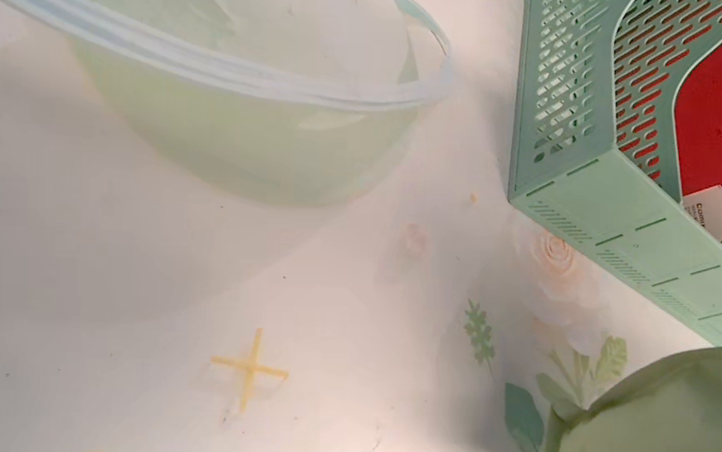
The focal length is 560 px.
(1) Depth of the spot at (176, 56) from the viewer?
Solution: Maybe 28.2 cm.
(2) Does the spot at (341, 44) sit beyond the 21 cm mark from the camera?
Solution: yes
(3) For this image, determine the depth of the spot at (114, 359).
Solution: The spot at (114, 359) sits about 23.5 cm away.
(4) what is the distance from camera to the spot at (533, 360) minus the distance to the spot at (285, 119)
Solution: 4.8 cm more distance.
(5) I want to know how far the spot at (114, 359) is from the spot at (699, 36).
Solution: Around 42.4 cm, point to point.
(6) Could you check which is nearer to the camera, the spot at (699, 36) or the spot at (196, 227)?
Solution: The spot at (196, 227).
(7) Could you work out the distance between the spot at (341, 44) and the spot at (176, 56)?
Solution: About 9.6 cm apart.
